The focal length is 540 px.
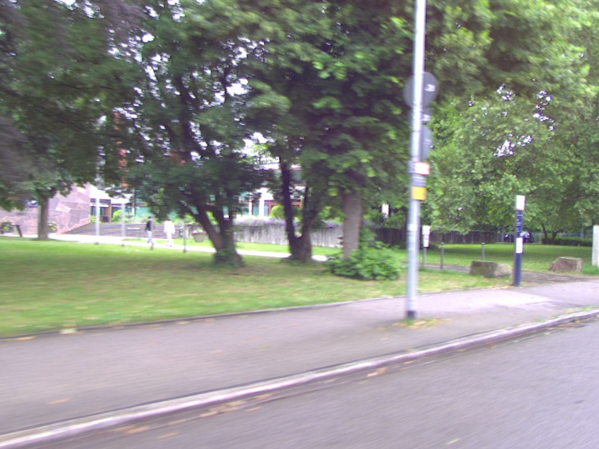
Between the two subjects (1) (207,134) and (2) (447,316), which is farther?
(1) (207,134)

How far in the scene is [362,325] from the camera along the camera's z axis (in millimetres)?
8528

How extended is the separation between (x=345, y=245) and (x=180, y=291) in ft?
19.1

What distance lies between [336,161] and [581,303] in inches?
251

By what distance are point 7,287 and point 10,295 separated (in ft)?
4.03

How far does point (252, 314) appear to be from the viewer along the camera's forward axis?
902cm

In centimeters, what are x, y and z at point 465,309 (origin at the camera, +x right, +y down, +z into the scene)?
(323, 160, 1082)

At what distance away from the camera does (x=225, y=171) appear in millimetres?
14171

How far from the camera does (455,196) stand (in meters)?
28.7

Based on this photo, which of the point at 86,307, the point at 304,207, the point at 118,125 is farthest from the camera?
the point at 304,207

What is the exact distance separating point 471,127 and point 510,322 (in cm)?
2082

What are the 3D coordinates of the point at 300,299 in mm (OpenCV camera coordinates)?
(5, 1380, 10359)

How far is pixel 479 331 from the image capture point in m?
8.83

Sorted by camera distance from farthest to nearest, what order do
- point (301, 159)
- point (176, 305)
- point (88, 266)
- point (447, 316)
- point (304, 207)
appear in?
1. point (304, 207)
2. point (88, 266)
3. point (301, 159)
4. point (447, 316)
5. point (176, 305)

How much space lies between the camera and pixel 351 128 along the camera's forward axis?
1397cm

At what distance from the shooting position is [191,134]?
1685cm

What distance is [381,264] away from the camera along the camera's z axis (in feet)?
47.6

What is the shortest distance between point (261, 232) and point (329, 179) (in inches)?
1048

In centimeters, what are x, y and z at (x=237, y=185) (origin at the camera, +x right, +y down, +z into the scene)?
(-170, -101, 1459)

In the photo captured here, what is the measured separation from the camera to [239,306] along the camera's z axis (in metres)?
9.17

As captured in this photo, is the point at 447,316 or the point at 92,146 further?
the point at 92,146

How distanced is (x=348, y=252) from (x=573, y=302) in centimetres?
543

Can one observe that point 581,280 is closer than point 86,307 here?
No
